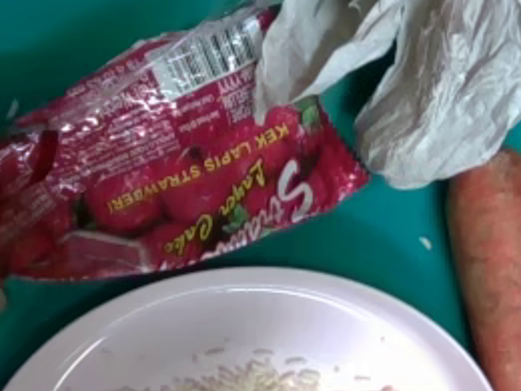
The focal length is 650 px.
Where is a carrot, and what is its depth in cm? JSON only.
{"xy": [493, 191], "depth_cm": 18.9}
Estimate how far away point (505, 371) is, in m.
0.215
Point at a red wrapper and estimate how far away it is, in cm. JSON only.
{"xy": [133, 181], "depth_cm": 18.2}
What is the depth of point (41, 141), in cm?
17.3
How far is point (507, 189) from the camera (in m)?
0.189
